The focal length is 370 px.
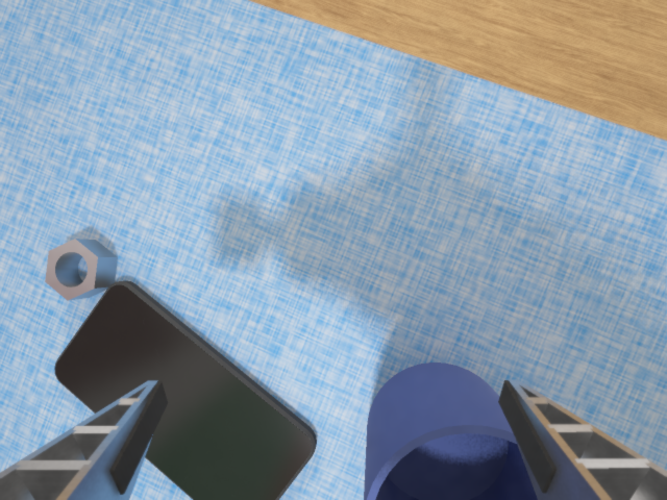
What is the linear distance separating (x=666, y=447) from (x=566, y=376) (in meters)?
0.061

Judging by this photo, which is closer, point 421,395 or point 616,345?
point 421,395

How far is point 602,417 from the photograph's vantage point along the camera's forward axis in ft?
0.652

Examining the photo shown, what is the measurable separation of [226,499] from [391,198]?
19.9 cm

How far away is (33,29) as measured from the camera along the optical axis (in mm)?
242

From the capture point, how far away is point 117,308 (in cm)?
22.3

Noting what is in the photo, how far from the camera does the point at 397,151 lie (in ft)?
0.702

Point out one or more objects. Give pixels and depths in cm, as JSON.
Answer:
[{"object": "nut", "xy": [68, 269], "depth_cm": 22.8}, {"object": "phone", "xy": [205, 395], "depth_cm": 21.5}]

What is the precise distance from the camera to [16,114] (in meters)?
0.243

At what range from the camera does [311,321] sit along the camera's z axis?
0.714ft

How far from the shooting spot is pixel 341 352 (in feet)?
0.706

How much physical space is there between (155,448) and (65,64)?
0.818 feet

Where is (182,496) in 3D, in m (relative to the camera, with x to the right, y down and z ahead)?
(-0.092, 0.150, 0.224)

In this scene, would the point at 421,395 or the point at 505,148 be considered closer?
the point at 421,395

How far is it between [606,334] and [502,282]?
6.0cm

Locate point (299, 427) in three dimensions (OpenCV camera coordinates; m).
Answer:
(-0.019, 0.101, 0.209)

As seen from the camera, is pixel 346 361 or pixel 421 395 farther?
pixel 346 361

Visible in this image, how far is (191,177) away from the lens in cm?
22.8
